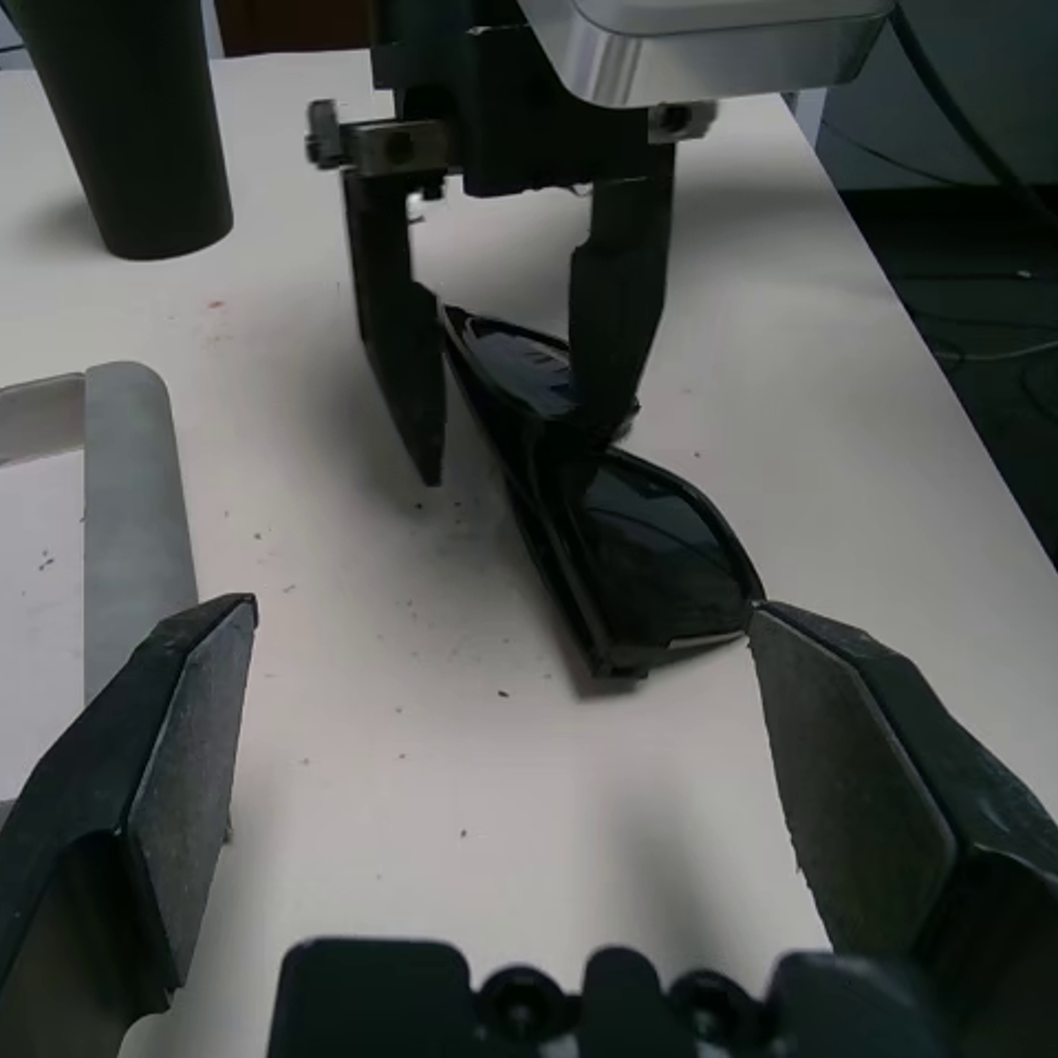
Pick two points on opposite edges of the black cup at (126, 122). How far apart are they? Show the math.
True size: about 6.2 cm
Edges: (62, 133), (215, 109)
Size in the image = sqrt((215 - 62)^2 + (133 - 109)^2) = 155 px
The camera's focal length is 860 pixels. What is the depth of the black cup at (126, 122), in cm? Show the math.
Depth = focal length * true size / size in the image = 860 * 6.2 / 155 = 34.4 cm
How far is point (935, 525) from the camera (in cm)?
20.6
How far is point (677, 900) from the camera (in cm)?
14.7
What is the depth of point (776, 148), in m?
0.404
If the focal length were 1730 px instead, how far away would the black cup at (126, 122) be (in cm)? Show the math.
Depth = focal length * true size / size in the image = 1730 * 6.2 / 155 = 69.2 cm
